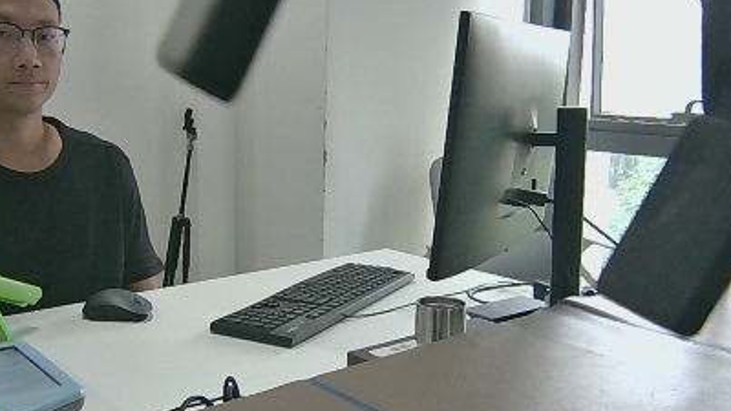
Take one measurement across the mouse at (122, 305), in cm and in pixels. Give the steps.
True span ≈ 9.9 cm
Opposite edges: (84, 305), (150, 305)
Apparent span = 150 − 84 = 66 px
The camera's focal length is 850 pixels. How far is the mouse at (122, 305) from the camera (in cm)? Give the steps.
Depth = focal length × true span / apparent span = 850 × 9.9 / 66 = 127.5 cm
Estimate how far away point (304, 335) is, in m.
1.212
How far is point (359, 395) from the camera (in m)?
0.748
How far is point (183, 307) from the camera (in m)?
1.369
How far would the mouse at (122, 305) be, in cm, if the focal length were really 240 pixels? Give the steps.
Depth = focal length × true span / apparent span = 240 × 9.9 / 66 = 36.0 cm
